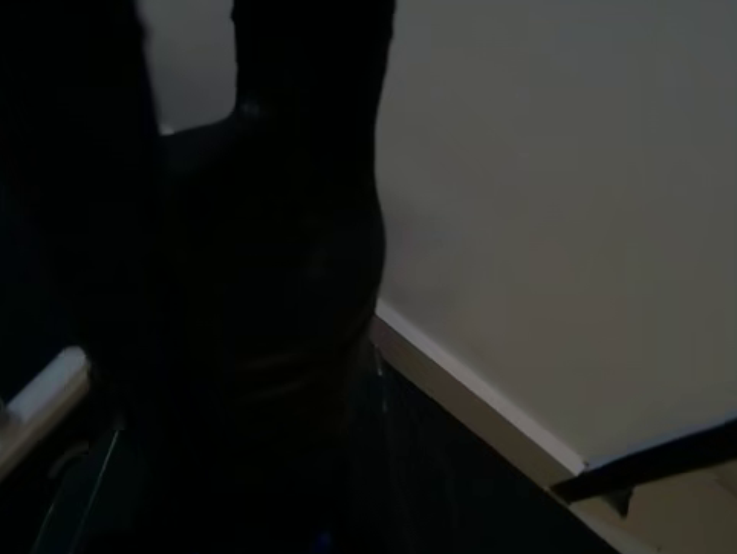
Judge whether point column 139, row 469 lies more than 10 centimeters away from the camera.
No

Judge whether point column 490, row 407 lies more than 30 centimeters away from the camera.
Yes

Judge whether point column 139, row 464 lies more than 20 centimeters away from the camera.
No

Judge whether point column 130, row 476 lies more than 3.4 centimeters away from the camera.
Yes

